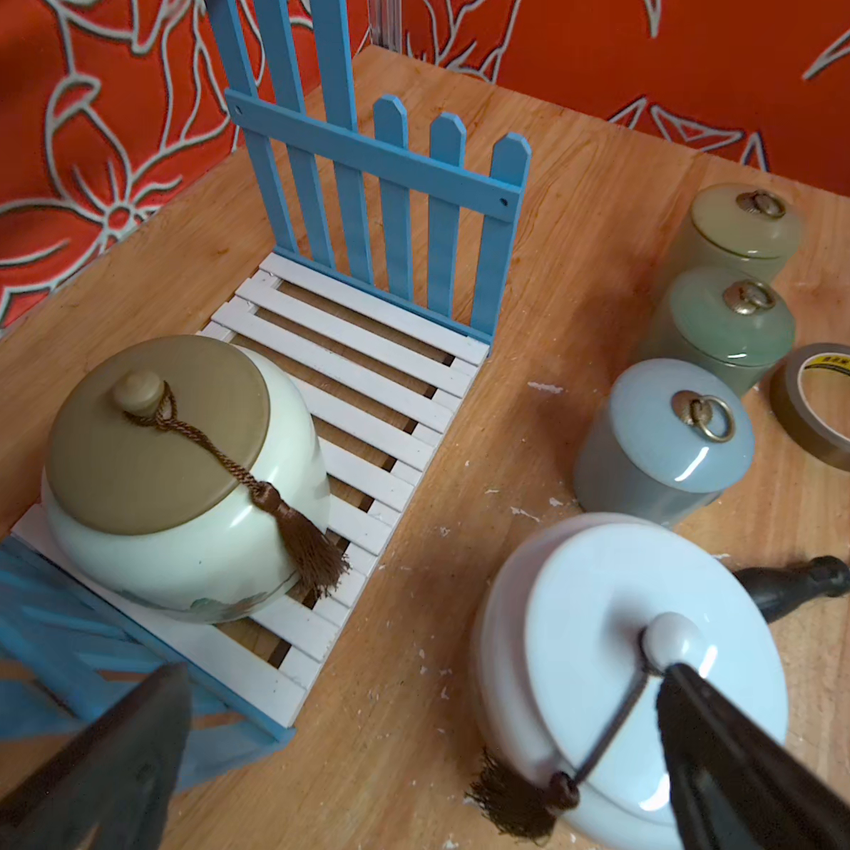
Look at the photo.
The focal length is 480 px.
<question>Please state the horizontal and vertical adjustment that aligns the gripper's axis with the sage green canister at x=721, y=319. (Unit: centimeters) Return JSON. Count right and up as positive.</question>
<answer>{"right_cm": 18.9, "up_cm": 0.2}</answer>
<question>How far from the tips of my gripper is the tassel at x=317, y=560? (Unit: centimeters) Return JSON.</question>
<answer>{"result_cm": 15.4}</answer>
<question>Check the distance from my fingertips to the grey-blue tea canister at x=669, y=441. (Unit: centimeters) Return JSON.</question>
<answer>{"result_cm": 21.2}</answer>
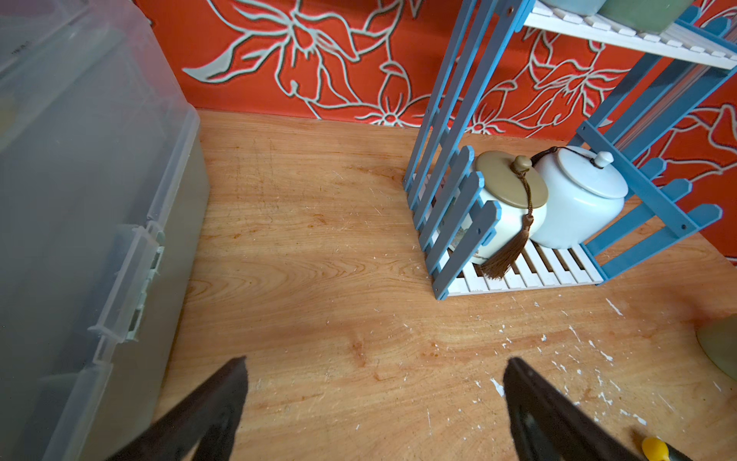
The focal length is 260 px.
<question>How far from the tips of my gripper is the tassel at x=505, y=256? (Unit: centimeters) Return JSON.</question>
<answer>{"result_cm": 28.3}</answer>
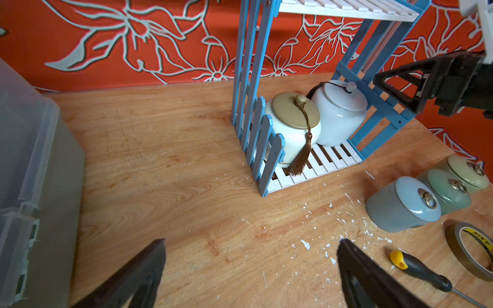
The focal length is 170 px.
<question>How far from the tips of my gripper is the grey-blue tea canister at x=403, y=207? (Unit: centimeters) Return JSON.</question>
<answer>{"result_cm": 34.4}</answer>
